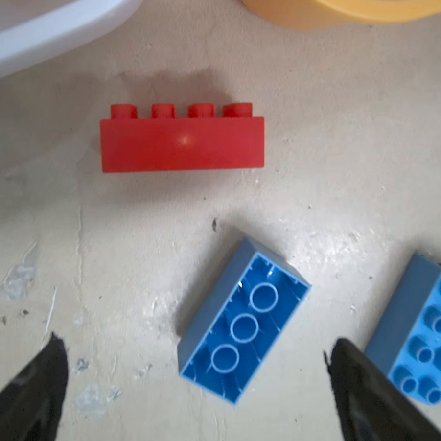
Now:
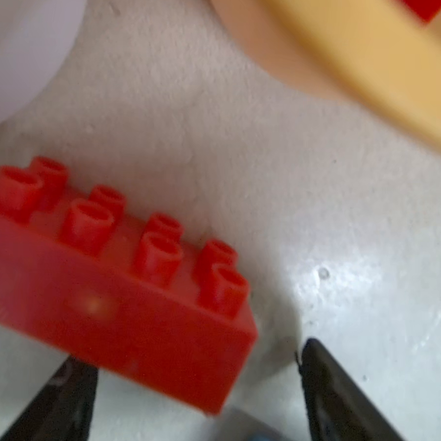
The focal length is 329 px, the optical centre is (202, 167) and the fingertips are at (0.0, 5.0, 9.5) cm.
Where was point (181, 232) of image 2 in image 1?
[212, 104]
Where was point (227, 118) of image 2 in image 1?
[229, 42]
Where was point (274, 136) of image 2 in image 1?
[256, 55]
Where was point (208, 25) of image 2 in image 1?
out of view
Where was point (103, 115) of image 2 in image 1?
[157, 38]
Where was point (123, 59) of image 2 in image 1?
[170, 6]
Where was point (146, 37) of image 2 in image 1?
out of view
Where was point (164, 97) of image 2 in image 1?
[193, 29]
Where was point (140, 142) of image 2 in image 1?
[179, 55]
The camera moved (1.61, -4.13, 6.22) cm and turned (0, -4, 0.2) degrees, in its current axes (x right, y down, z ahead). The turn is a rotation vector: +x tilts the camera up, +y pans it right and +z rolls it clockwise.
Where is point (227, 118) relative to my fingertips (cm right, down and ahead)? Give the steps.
Match in image 1: (229, 42)
Lens distortion: small, but non-square pixels can throw off triangulation
Depth ≈ 8.8 cm
Right of the camera = (x - centre x) · depth / focal length = (227 - 202) · 8.8 / 329 = 0.7 cm
Down from the camera = (y - centre y) · depth / focal length = (118 - 167) · 8.8 / 329 = -1.3 cm
Offset = (right, down, depth) - fingertips = (0.7, -1.3, 8.8) - (0.0, 5.0, 9.5) = (0.7, -6.3, -0.7) cm
Is that point where the fingertips would close? no
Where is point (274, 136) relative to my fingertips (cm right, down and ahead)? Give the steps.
Match in image 1: (256, 55)
Lens distortion: small, but non-square pixels can throw off triangulation
Depth ≈ 8.9 cm
Right of the camera = (x - centre x) · depth / focal length = (274 - 202) · 8.9 / 329 = 1.9 cm
Down from the camera = (y - centre y) · depth / focal length = (136 - 167) · 8.9 / 329 = -0.8 cm
Offset = (right, down, depth) - fingertips = (1.9, -0.8, 8.9) - (0.0, 5.0, 9.5) = (1.9, -5.8, -0.6) cm
Is that point where the fingertips would close? no
